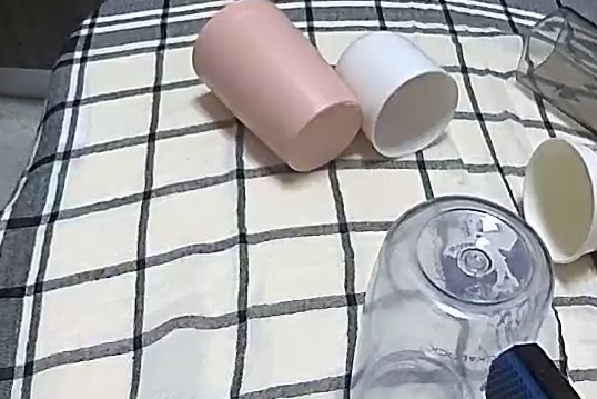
(1) would the pink cup seen at 267,75 be more than 4 cm across
Write 1 for yes and 0 for no.
Solution: 1
(2) How about the white cup seen at 403,95, does it exceed 2.3 cm across? Write 1 for yes and 0 for no.
Solution: 1
(3) Give an estimate of the overall length of the pink cup seen at 267,75. I need it in centimetres. Digits only.
Solution: 12.1
(4) From the image, estimate how long the white cup seen at 403,95 really is. I need it in centimetres. Digits only.
Solution: 8.4
